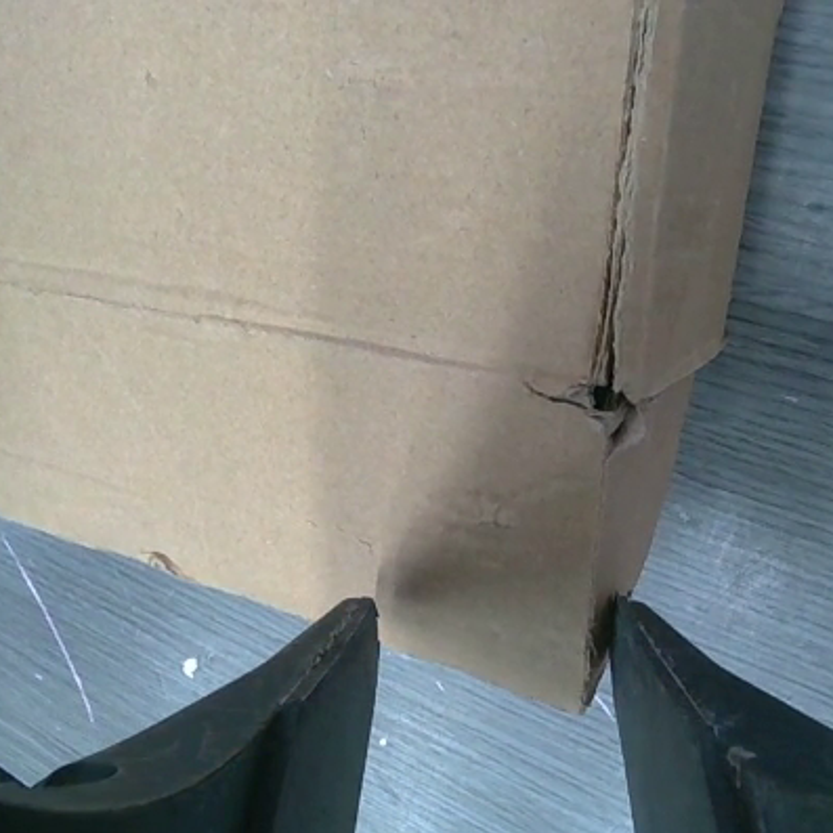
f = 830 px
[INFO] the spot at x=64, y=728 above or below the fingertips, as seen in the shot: below
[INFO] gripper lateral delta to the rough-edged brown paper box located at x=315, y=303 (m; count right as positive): -0.03
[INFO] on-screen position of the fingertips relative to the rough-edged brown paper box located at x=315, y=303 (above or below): below
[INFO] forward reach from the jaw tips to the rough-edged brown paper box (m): 0.03
